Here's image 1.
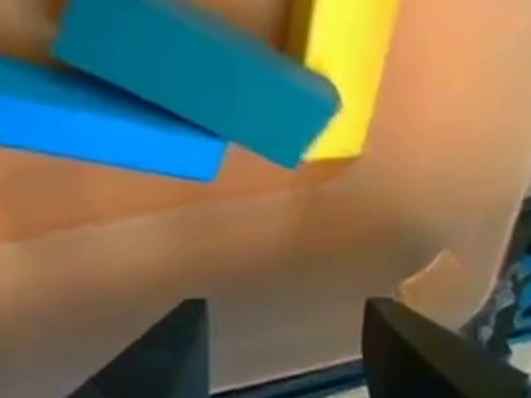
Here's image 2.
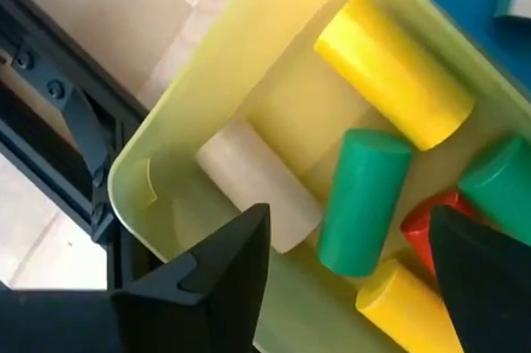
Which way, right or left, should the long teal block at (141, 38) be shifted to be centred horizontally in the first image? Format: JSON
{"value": "right"}
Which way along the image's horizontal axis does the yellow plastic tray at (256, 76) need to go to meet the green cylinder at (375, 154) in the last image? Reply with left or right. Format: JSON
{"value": "right"}
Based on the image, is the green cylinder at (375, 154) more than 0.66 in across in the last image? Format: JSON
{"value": true}
